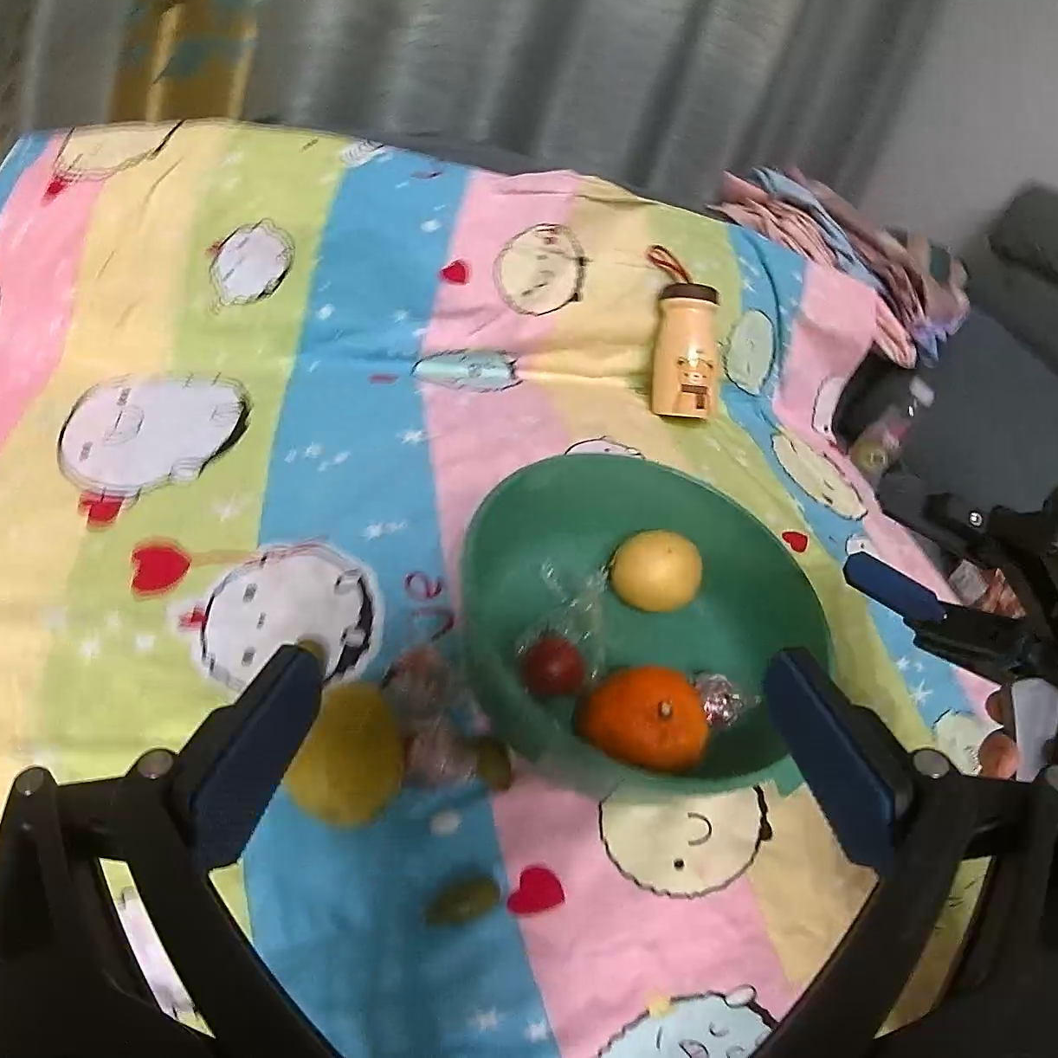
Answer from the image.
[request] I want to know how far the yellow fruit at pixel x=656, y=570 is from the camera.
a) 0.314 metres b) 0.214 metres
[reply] a) 0.314 metres
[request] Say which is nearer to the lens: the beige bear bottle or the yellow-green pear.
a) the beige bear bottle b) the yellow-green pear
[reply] b) the yellow-green pear
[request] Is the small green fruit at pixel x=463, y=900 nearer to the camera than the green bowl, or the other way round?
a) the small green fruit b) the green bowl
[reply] a) the small green fruit
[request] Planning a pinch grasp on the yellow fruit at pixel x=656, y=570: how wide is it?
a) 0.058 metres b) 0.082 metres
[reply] a) 0.058 metres
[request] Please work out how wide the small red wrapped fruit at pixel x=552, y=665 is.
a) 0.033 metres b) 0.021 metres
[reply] a) 0.033 metres
